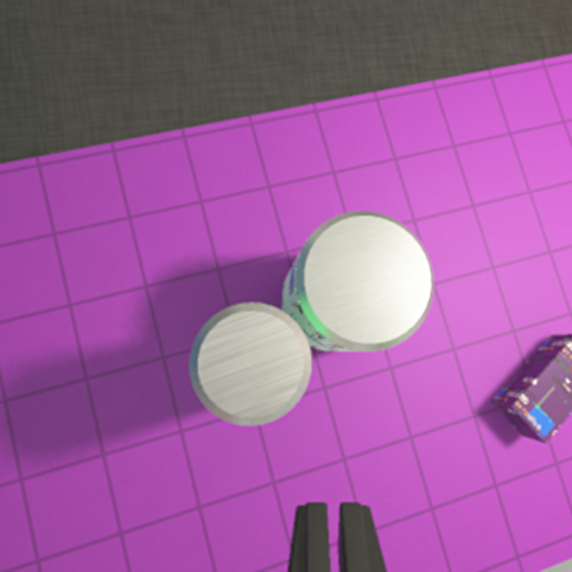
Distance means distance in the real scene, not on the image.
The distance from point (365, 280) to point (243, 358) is 0.076 meters.
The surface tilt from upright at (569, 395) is 90°.
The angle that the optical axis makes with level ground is 81°.
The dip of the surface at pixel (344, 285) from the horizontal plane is 0°.
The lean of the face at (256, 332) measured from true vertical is 90°.
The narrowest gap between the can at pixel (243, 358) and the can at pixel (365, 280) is 0.008 meters.
